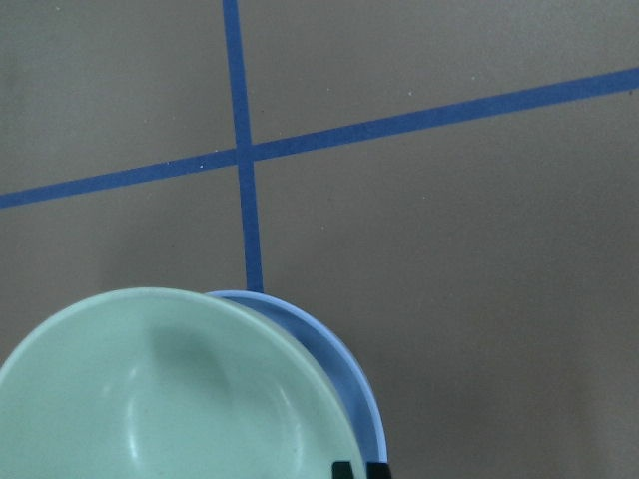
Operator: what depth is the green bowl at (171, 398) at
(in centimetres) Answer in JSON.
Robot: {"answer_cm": 20.1}
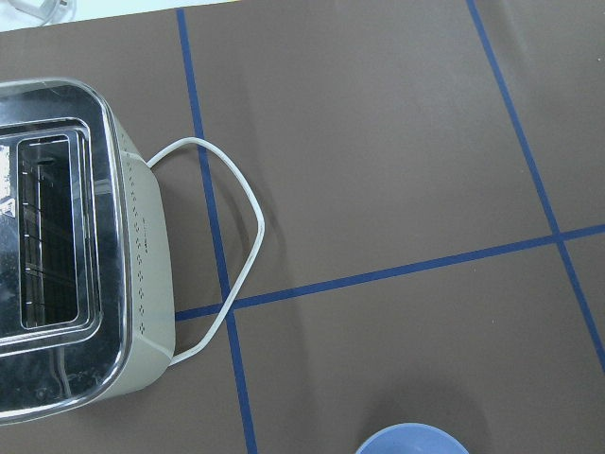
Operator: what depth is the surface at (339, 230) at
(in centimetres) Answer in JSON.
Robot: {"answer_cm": 52.6}
